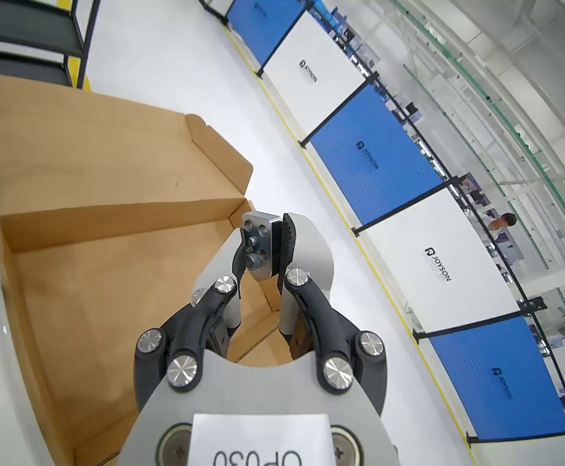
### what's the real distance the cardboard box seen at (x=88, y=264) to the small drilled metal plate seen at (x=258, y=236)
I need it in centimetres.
24.6 cm or so.

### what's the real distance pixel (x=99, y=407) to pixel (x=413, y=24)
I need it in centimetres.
611.6 cm or so.

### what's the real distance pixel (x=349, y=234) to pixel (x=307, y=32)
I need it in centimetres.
269.7 cm or so.

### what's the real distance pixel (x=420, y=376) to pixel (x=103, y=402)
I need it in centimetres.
286.7 cm or so.

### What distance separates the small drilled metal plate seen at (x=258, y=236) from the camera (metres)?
The camera is 0.121 m from the small drilled metal plate seen at (x=258, y=236).

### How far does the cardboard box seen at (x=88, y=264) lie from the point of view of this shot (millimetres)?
Approximately 250 mm.

